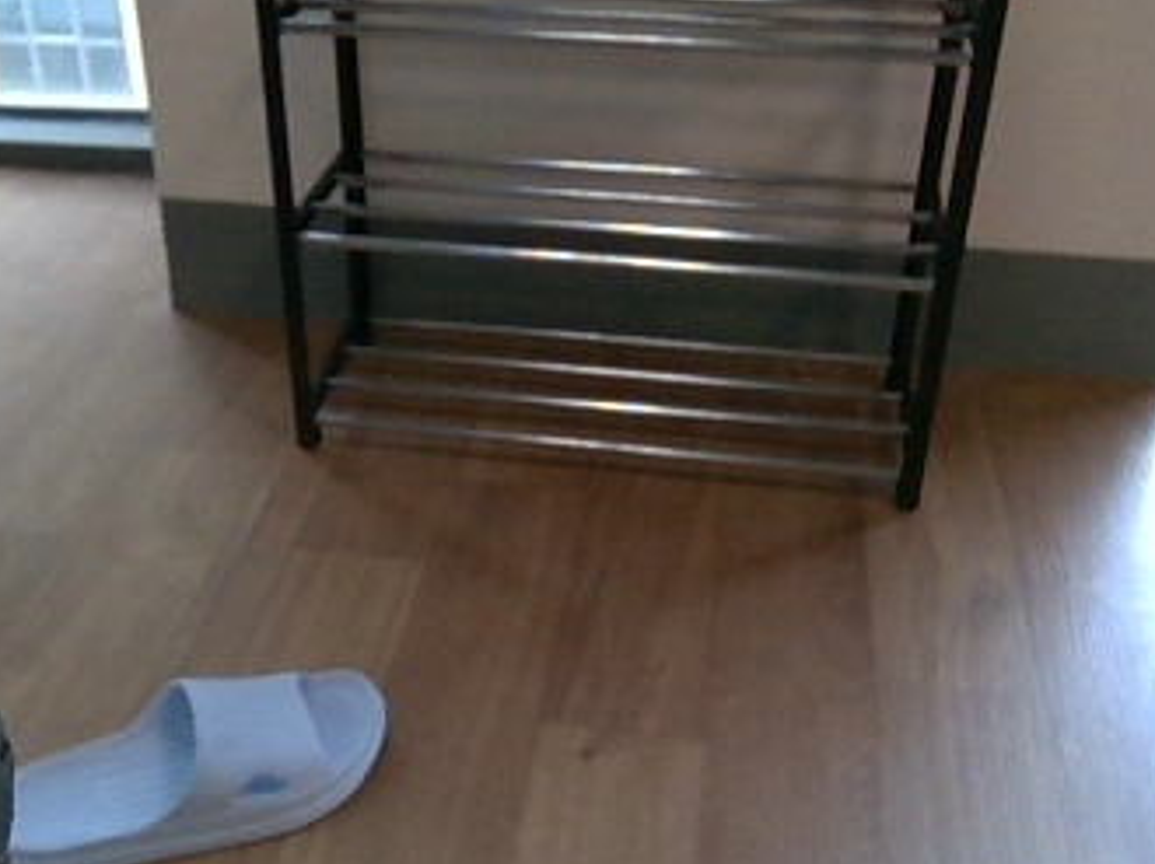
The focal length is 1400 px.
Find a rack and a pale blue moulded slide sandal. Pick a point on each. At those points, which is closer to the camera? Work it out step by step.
Rack: at (775, 411), depth ≈ 115.8 cm
Pale blue moulded slide sandal: at (239, 760), depth ≈ 78.7 cm
Comparison: 78.7 < 115.8
Closer: pale blue moulded slide sandal
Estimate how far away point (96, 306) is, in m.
1.324
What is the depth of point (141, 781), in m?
0.788
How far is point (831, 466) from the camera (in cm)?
104.3
